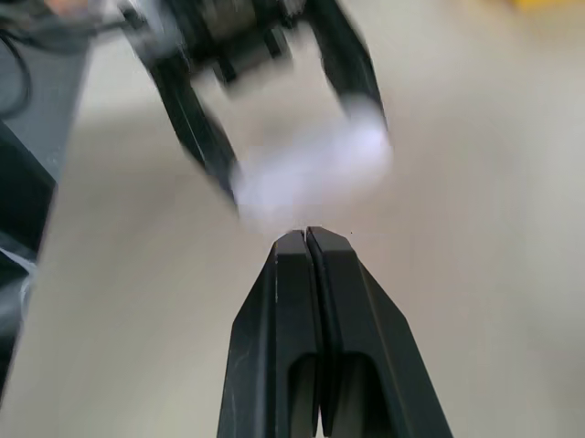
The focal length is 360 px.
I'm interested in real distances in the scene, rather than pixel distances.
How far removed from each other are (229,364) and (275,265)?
21 mm

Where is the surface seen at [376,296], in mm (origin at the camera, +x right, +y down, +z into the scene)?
(17, 15, 69)

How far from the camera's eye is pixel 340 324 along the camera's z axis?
0.200 ft

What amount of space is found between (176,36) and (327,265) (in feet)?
0.352

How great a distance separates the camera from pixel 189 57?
13.6 centimetres

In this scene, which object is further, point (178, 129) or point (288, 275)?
point (178, 129)

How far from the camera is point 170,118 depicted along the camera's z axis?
14.0 cm

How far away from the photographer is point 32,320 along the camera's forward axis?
0.185m

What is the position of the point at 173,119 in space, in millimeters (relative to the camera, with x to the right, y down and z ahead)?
(-45, -39, 140)

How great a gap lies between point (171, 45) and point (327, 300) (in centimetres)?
11.4

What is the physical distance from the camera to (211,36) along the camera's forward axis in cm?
13.5

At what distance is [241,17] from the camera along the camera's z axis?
134 millimetres

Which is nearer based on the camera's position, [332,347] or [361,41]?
[332,347]

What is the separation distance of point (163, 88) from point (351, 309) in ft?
0.377

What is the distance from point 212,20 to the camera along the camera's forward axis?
0.429 feet

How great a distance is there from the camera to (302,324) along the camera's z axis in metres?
0.060

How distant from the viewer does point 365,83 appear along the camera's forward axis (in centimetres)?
14.9

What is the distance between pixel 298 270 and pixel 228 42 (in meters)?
0.108

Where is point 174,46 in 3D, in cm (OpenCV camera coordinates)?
(-4.2, -6.3, 13.2)

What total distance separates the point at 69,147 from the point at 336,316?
0.878 ft
